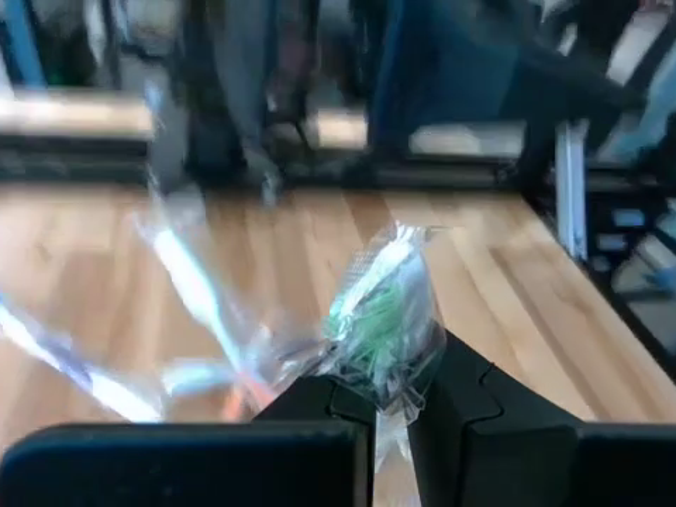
The scene depth at the spot at pixel (82, 213) is 405 millimeters.
The scene depth at the wrapped green toothbrush at pixel (383, 304) is 82 millimeters.
The scene depth at the spot at pixel (672, 413) is 344 millimeters.
The scene depth at the spot at pixel (448, 49) is 153 millimeters.
